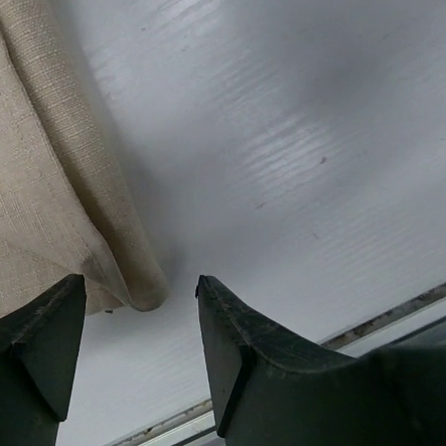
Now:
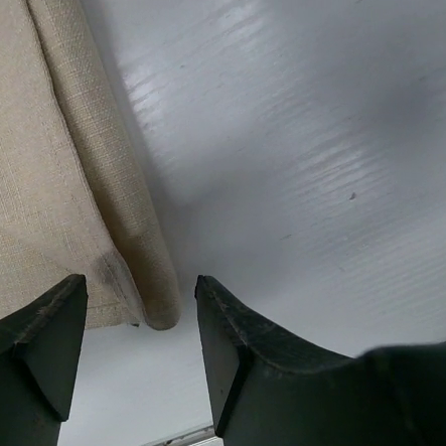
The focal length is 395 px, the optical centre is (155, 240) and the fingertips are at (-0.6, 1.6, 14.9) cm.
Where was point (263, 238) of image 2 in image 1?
[238, 208]
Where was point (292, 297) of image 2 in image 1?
[269, 268]
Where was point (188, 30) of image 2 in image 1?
out of view
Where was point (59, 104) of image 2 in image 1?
[16, 70]
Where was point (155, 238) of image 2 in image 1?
[130, 214]
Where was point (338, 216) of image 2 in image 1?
[310, 182]
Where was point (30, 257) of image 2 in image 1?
out of view
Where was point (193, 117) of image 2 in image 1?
[158, 83]
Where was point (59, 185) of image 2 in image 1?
[25, 162]
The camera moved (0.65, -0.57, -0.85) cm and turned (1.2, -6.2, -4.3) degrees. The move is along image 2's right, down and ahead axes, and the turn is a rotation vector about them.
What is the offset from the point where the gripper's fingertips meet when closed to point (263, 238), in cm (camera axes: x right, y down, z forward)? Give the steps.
In image 1: (238, 208)
Lens distortion: small
With the camera's turn undone = (238, 208) rotated by (-1.2, 6.2, 4.3) degrees = (286, 224)
Disparity in x = 286 - 263 = 23 px
Pixels from centre = 286 - 155 = 131 px
Depth = (focal length × move right - pixels from centre × move ahead) / disparity = (395 × 0.65 - 131 × (-0.85)) / 23 = (256.75 - (-111.35)) / 23 = 368.1 / 23 = 16.0 cm
Right of the camera = (x - centre x) × depth / focal length = (263 - 155) × 16.0 / 395 = 4.4 cm
Down from the camera = (y - centre y) × depth / focal length = (238 - 240) × 16.0 / 395 = -0.1 cm
From the fingertips = (right, down, depth) - fingertips = (4.4, -0.1, 16.0) - (-0.6, 1.6, 14.9) = (5.0, -1.7, 1.1) cm
Between the fingers? no
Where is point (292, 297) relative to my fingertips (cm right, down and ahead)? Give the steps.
In image 1: (269, 268)
Lens distortion: small
With the camera's turn undone = (269, 268) rotated by (-1.2, 6.2, 4.3) degrees = (314, 288)
Disparity in x = 314 - 292 = 22 px
Pixels from centre = 314 - 155 = 159 px
Depth = (focal length × move right - pixels from centre × move ahead) / disparity = (395 × 0.65 - 159 × (-0.85)) / 22 = (256.75 - (-135.15)) / 22 = 391.9 / 22 = 17.8 cm
Right of the camera = (x - centre x) × depth / focal length = (292 - 155) × 17.8 / 395 = 6.2 cm
Down from the camera = (y - centre y) × depth / focal length = (297 - 240) × 17.8 / 395 = 2.6 cm
From the fingertips = (right, down, depth) - fingertips = (6.2, 2.6, 17.8) - (-0.6, 1.6, 14.9) = (6.8, 1.0, 2.9) cm
Between the fingers? no
